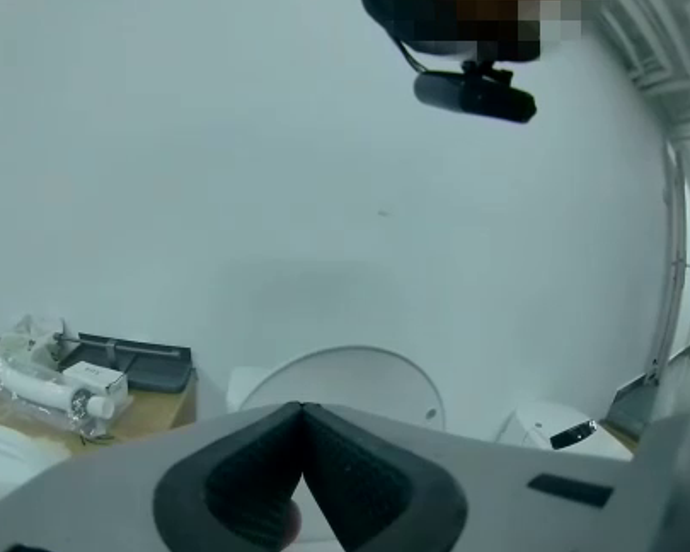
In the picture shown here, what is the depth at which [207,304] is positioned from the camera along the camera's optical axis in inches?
18.32

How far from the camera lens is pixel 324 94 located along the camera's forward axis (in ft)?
1.637

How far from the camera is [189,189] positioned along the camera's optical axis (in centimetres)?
43.4

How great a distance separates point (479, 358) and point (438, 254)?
0.331 m

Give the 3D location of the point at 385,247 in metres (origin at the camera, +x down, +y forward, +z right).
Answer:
(-0.062, 0.571, 0.090)

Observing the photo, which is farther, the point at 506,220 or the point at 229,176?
the point at 506,220

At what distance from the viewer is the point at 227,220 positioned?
0.463m

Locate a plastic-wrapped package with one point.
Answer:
(48, 377)

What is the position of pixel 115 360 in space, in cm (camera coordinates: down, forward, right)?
(16.6, 35.4, -43.1)

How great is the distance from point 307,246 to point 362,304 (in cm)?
17.4

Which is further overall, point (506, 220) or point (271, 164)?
point (506, 220)

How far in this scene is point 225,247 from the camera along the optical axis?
18.39 inches

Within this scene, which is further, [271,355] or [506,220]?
[506,220]

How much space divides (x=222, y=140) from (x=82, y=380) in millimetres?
520

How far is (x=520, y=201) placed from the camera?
69.2 cm

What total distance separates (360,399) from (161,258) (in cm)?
45.0

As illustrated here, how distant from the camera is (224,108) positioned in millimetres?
437

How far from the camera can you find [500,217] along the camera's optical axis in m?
0.668
